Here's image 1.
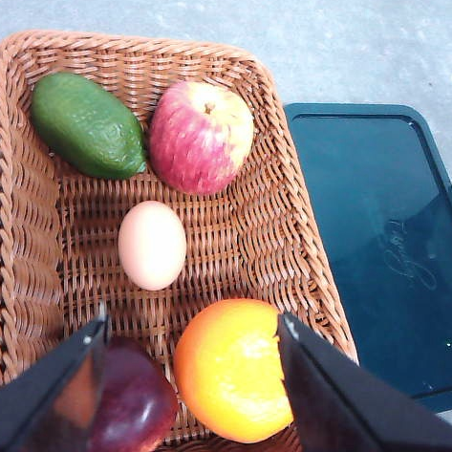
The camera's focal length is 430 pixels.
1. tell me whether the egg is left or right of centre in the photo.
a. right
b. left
b
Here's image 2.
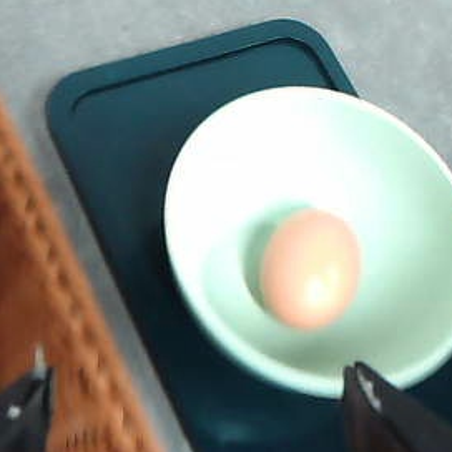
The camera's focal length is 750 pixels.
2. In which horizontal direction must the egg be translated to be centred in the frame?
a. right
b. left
b
